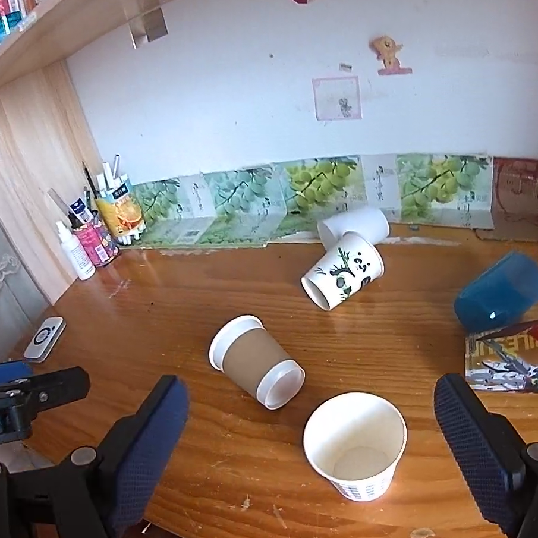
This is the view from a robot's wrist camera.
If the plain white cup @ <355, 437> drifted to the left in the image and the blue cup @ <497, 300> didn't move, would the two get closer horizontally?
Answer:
No.
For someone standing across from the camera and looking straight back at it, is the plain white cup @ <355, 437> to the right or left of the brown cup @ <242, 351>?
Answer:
Left.
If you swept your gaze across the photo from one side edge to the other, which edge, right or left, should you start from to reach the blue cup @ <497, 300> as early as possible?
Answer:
Right.
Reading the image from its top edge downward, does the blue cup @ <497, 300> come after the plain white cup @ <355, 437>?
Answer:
No.
